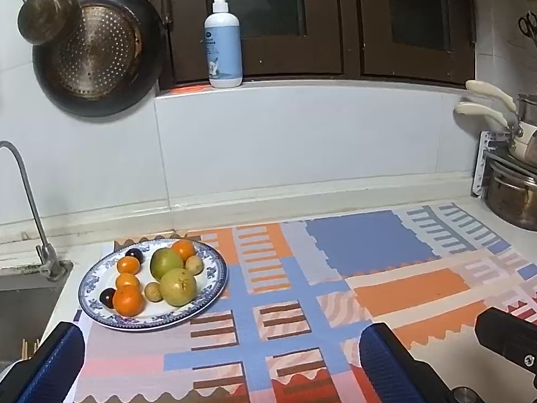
To grasp the pale round fruit at (x=178, y=286), what opening width is needed? Use a full sentence.
=> The pale round fruit at (x=178, y=286) has a width of 1.8 in.
Compute the norm of the vector from the pale round fruit at (x=178, y=286) to the plate at (x=157, y=316). Use a full sentence.
=> The Euclidean distance from the pale round fruit at (x=178, y=286) to the plate at (x=157, y=316) measures 1.9 in.
What's the camera's distance to the plate at (x=157, y=316)? Use a full sentence.
=> In camera coordinates, the plate at (x=157, y=316) has a depth of 16.2 in.
